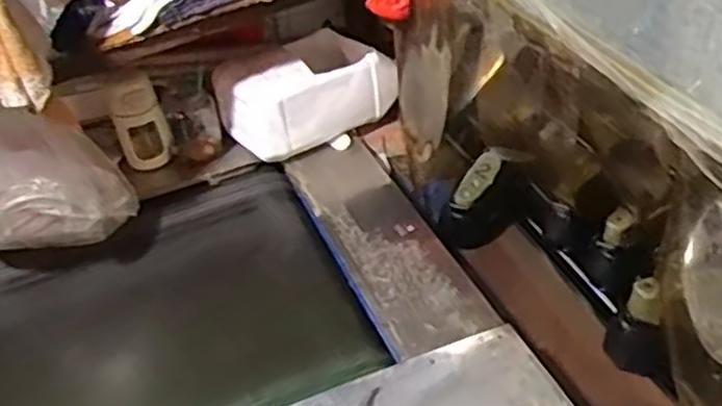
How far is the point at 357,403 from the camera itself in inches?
30.67

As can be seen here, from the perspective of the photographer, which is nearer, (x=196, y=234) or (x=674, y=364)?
(x=674, y=364)

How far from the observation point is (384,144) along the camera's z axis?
1.236m

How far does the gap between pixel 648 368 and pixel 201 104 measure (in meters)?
0.719

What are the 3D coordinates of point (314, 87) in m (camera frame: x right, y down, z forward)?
(-0.069, -0.172, 1.119)

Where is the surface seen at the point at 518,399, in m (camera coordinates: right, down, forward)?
(0.162, 0.202, 0.768)

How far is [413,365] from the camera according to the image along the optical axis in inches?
31.84

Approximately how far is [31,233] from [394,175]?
541 mm

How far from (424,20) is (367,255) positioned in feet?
1.178

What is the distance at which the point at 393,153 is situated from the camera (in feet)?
4.081

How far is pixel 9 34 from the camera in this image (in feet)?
2.620

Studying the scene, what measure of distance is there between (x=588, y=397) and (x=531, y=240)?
28.9 centimetres

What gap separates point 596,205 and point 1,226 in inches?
30.82

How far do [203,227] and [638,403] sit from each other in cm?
62.0

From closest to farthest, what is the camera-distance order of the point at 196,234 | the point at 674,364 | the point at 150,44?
1. the point at 674,364
2. the point at 150,44
3. the point at 196,234

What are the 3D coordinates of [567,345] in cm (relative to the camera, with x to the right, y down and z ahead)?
(26.1, 17.9, 94.3)

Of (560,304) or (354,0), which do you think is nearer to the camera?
(560,304)

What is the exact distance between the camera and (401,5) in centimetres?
104.0

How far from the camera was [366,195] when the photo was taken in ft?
3.991

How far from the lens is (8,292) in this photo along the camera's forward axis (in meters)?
1.016

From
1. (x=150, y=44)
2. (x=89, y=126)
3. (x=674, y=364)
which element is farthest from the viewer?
(x=89, y=126)

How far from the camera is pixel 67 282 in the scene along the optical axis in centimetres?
102.5
